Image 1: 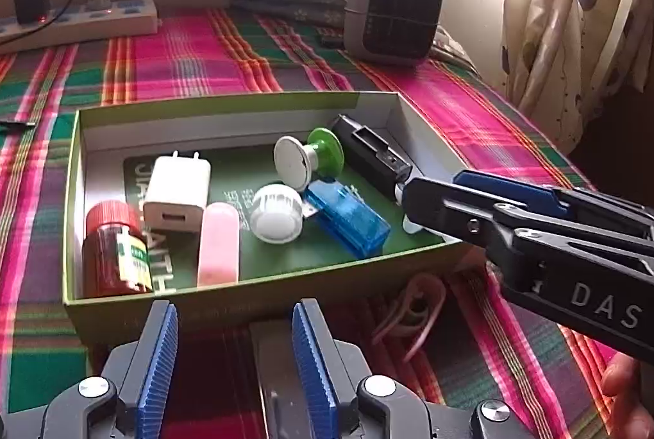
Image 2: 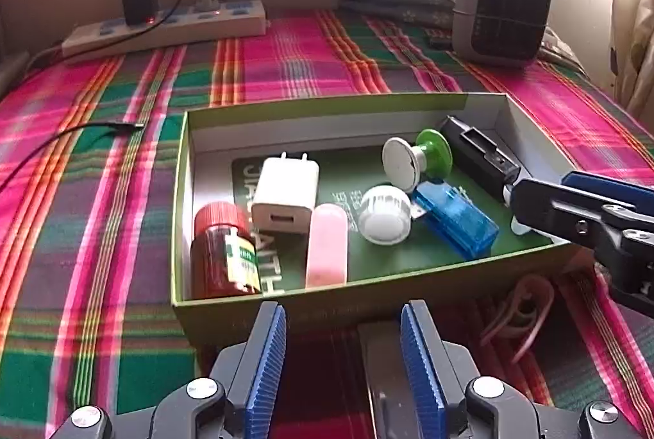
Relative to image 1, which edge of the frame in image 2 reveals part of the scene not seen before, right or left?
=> left
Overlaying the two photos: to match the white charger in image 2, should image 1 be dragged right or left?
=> right
